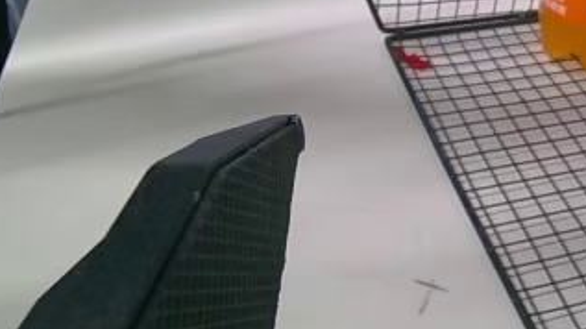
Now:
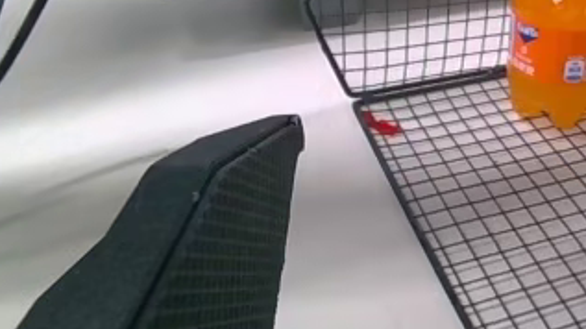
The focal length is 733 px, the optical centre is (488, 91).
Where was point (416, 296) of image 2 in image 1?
[438, 216]
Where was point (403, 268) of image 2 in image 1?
[426, 191]
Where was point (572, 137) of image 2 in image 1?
out of view
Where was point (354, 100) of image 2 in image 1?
[386, 36]
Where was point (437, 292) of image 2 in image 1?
[458, 213]
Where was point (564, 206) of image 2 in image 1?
out of view
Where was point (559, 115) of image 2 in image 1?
out of view
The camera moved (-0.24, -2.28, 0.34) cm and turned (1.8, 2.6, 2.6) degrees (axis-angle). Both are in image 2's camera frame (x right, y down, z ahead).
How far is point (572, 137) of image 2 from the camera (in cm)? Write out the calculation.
Match in image 1: out of view, so can't triangulate
Depth ≈ 42.2 cm
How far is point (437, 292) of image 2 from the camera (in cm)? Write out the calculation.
Match in image 1: (458, 213)
Lens distortion: small
Without the rotation = (458, 213) rotated by (-1.8, -2.6, -2.6) degrees = (430, 239)
Parallax in y = 239 - 292 = -53 px
Pixels from centre = 239 - 91 = 148 px
Depth = (focal length * move down - pixels from centre * move ahead) / parallax = (733 * (-2.28) - 148 * 0.34) / (-53) = (-1671.24 - 50.32) / (-53) = -1721.56 / (-53) = 32.5 cm
